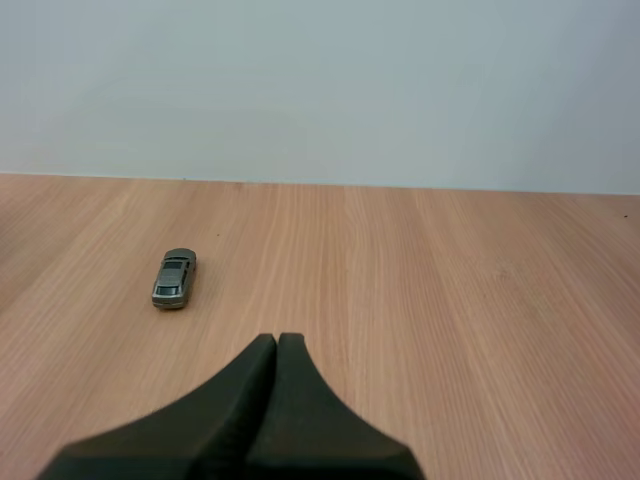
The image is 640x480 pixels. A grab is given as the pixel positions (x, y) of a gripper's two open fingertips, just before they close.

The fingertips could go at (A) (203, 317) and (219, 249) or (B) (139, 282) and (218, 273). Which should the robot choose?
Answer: B

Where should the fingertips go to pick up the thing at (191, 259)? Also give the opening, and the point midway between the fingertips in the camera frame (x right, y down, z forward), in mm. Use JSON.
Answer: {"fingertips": [[148, 282], [206, 279]], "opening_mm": 47, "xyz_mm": [-120, 31, 321]}

